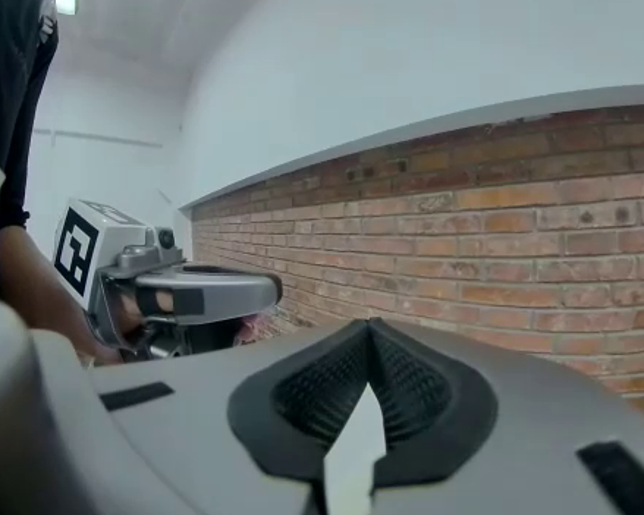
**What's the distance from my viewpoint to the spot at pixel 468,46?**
10.0 inches

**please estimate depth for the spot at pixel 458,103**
12.0 inches

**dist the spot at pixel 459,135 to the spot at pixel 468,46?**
8.6 inches

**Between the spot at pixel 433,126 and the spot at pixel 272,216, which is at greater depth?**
The spot at pixel 272,216

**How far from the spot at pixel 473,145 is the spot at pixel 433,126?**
4.8 inches

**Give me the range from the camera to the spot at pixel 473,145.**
16.1 inches

